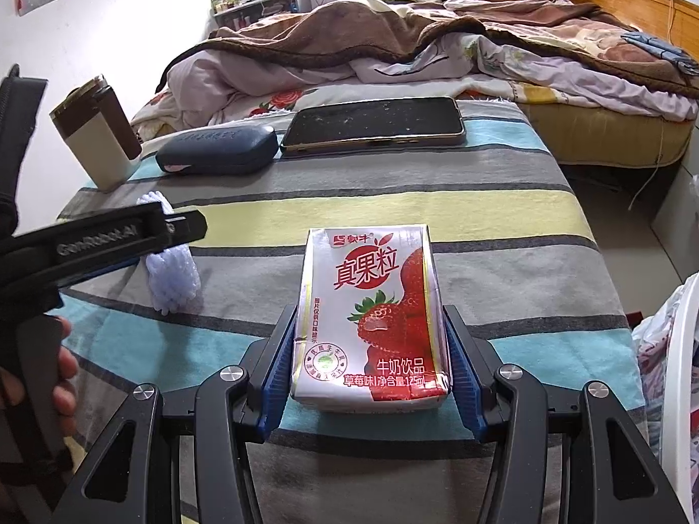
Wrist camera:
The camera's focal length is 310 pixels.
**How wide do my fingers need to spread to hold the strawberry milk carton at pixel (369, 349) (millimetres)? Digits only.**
48

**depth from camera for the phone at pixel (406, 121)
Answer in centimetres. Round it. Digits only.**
25

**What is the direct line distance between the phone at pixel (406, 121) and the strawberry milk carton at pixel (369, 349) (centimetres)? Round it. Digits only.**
21

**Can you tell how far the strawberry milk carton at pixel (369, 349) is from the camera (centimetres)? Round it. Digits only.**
9

